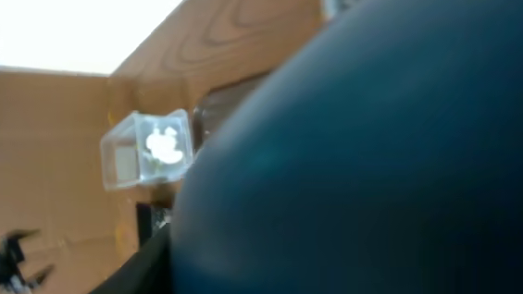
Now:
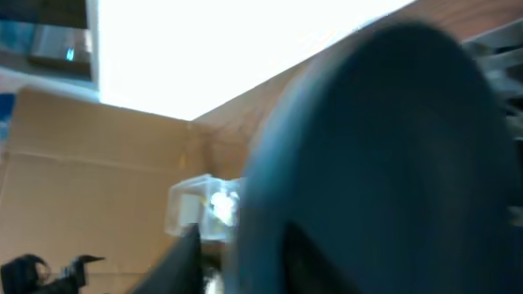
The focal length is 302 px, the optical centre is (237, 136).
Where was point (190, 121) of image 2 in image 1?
[109, 76]
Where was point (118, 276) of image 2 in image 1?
[65, 250]
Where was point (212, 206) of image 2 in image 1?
[149, 150]
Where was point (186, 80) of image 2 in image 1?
[89, 18]
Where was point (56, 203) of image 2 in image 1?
out of view
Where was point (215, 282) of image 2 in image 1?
[167, 223]
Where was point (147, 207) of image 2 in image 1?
[81, 173]
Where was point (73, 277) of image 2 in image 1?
[6, 258]
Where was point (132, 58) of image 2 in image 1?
out of view
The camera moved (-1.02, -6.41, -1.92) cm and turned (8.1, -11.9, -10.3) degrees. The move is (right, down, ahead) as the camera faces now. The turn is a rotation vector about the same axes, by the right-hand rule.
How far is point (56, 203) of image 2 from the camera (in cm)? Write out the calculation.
In image 1: out of view, so can't triangulate
Estimated depth: about 102.0 cm
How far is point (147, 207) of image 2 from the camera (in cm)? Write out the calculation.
In image 1: (81, 173)
Lens distortion: small
Without the rotation = (81, 173) rotated by (-8.1, 11.9, 10.3) degrees = (144, 191)
Disparity in y = 191 - 207 = -16 px
Pixels from centre = 191 - 136 = 55 px
Depth = (focal length * move down - pixels from centre * move ahead) / disparity = (302 * (-6.41) - 55 * (-1.92)) / (-16) = (-1935.82 - (-105.6)) / (-16) = -1830.22 / (-16) = 114.4 cm
